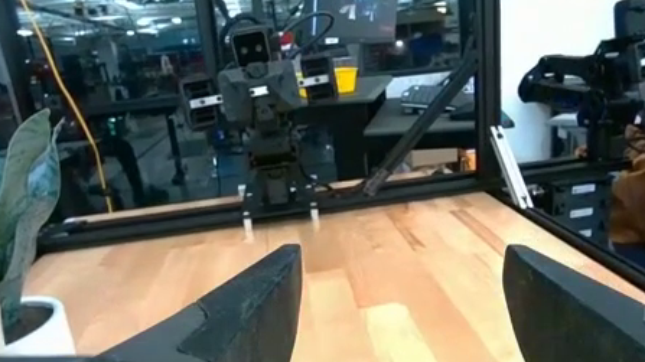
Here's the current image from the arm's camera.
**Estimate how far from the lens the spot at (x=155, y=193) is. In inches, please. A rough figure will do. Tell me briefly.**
The depth of the spot at (x=155, y=193) is 136 in.

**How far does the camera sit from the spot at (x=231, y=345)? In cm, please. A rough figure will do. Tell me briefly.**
The depth of the spot at (x=231, y=345) is 6 cm.

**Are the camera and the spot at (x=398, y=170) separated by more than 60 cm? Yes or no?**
Yes.

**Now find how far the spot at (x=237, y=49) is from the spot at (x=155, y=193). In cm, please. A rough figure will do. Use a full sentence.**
The actual distance between the spot at (x=155, y=193) and the spot at (x=237, y=49) is close to 306 cm.

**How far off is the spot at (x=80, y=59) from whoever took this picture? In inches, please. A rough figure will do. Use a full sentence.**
The camera sees the spot at (x=80, y=59) at a depth of 125 in.

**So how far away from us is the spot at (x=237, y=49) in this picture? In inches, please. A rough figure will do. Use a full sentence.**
Relative to the camera, the spot at (x=237, y=49) sits at a depth of 23 in.

